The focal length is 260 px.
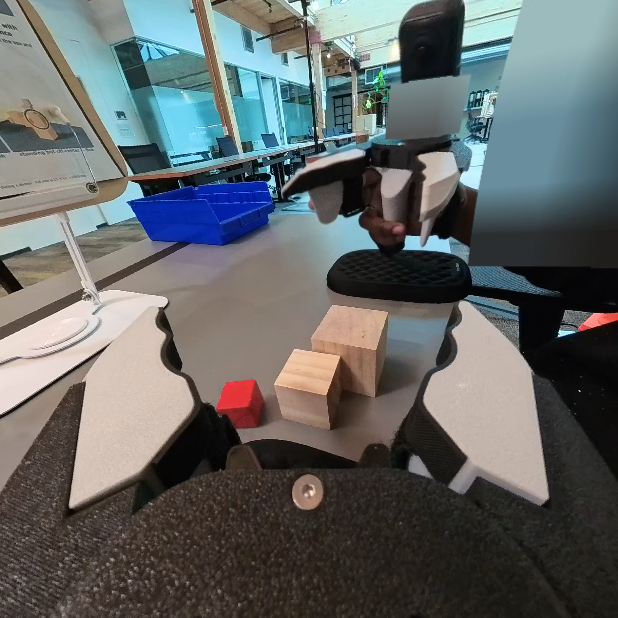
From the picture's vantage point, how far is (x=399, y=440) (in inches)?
7.07

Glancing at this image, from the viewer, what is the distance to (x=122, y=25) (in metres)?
3.94

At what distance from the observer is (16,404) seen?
0.808 ft

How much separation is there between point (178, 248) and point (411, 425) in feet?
2.18

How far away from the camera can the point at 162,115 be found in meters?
4.63

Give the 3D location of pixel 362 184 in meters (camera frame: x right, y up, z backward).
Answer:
(0.053, 0.123, -0.259)

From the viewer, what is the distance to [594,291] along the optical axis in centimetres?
31.3

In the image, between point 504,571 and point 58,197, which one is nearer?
point 504,571

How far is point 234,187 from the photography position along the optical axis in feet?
2.40

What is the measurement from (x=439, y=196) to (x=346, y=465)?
0.587ft

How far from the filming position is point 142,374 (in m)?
0.08

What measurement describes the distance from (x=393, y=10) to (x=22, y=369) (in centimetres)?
755.5

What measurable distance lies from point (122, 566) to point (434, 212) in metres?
0.19

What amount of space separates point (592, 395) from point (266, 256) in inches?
18.13

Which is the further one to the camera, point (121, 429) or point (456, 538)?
point (121, 429)

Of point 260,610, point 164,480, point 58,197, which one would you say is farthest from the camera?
point 58,197

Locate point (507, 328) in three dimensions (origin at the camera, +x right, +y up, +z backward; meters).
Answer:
(0.947, -0.090, -1.256)

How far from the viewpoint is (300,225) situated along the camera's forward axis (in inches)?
26.11

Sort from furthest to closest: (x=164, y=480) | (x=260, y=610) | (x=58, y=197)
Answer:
1. (x=58, y=197)
2. (x=164, y=480)
3. (x=260, y=610)

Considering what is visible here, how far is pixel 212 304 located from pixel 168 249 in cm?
34.3

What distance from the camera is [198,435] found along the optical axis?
2.76 inches

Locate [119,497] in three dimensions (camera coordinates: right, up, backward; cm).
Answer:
(-3.8, -3.8, -5.3)

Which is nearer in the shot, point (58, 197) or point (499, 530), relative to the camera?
point (499, 530)
